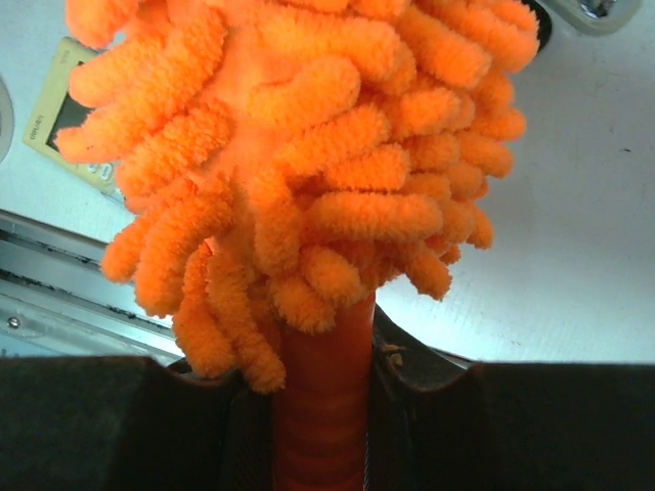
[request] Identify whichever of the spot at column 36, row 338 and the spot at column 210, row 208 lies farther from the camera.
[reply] The spot at column 36, row 338.
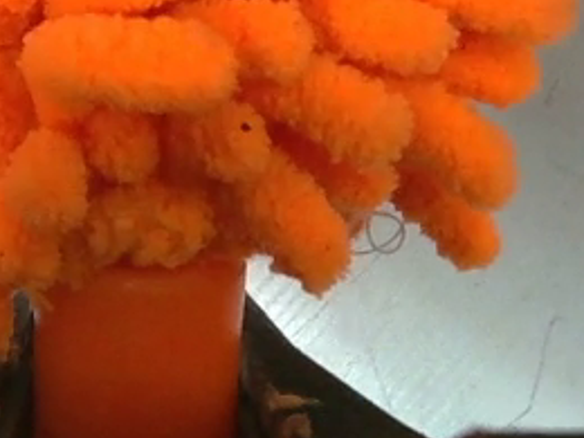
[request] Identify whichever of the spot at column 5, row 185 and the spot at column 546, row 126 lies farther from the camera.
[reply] The spot at column 546, row 126.
